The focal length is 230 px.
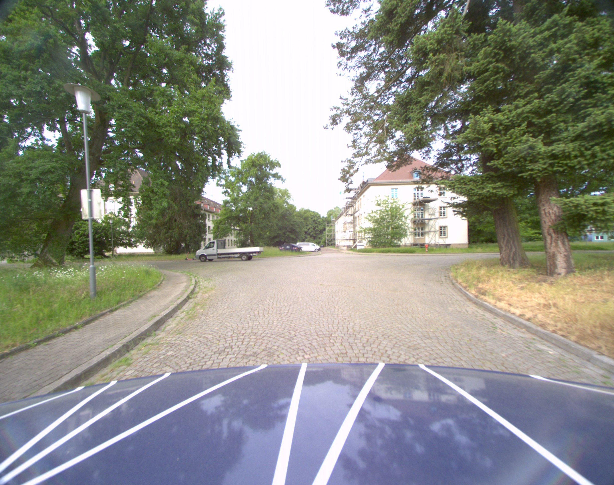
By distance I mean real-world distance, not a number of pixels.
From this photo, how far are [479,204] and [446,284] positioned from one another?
11.9ft

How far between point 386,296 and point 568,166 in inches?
207

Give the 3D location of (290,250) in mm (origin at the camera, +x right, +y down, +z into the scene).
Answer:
(-2570, 1273, 33757)

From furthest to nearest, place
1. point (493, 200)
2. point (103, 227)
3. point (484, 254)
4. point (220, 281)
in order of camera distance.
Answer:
point (103, 227) > point (484, 254) > point (220, 281) > point (493, 200)

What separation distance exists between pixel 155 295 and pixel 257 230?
41.3 metres

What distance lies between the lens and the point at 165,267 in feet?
64.3

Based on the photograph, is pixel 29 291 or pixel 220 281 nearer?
pixel 29 291

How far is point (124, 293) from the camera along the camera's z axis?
6.79 metres

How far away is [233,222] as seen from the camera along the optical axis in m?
47.8

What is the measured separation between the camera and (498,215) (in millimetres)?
8595

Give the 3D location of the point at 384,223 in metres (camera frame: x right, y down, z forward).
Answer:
(11.63, -2.80, 34.72)

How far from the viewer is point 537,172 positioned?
573 cm

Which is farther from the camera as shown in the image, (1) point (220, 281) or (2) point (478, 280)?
(1) point (220, 281)

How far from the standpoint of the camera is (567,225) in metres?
6.13

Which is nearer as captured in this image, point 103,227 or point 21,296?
point 21,296

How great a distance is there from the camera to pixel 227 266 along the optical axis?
1880 cm

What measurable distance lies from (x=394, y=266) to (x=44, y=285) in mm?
16699

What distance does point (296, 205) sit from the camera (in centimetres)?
7386

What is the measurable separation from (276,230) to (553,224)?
194 ft

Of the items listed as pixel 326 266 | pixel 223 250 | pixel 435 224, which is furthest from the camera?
pixel 435 224

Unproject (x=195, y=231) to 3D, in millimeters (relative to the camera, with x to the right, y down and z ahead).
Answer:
(-16701, -1649, 34013)

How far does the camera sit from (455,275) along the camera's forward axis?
9.83 m

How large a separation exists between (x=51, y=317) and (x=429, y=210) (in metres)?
45.3
